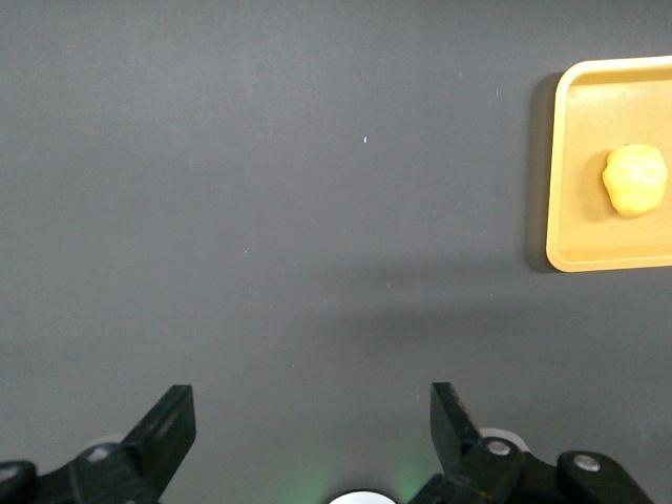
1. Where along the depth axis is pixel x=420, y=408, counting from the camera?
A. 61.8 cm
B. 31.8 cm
A
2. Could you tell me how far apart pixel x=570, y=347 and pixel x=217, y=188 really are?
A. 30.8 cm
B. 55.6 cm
B
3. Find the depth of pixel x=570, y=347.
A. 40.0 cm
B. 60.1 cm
B
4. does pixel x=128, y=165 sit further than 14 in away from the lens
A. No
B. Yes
B
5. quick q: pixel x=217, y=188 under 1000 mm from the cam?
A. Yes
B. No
A
